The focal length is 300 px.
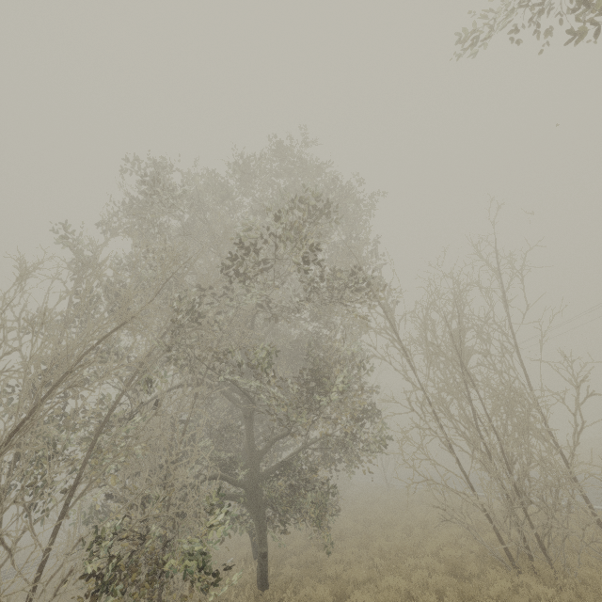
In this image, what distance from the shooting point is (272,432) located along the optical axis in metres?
11.8

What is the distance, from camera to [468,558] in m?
9.46

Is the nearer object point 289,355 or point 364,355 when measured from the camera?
point 289,355

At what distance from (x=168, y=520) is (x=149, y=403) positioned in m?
3.66

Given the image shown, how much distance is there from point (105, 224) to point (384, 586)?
586 inches

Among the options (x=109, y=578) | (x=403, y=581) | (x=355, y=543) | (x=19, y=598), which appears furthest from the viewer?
(x=19, y=598)

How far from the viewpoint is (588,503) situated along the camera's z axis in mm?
8117

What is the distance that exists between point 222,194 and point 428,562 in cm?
1512

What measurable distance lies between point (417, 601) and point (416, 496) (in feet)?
48.5

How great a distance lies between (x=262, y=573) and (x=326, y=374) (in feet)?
21.9

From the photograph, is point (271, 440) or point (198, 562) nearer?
point (198, 562)

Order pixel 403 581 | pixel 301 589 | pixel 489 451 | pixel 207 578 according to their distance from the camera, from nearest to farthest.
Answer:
pixel 207 578, pixel 403 581, pixel 489 451, pixel 301 589

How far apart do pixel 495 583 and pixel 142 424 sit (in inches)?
442

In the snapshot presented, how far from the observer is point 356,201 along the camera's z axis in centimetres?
1382

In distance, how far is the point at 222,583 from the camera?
410 inches

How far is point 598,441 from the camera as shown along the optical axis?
34000mm

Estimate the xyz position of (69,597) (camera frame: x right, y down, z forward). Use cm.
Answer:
(-986, 1262, 1280)

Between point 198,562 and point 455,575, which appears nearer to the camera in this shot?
point 198,562

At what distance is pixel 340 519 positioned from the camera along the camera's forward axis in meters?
18.9

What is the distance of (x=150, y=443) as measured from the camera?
32.0 ft

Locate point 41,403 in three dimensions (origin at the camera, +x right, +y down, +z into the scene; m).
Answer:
(-4.27, 1.70, 4.96)

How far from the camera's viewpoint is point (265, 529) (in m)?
10.4

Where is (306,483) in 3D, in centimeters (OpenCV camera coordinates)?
(19, 672, 1112)
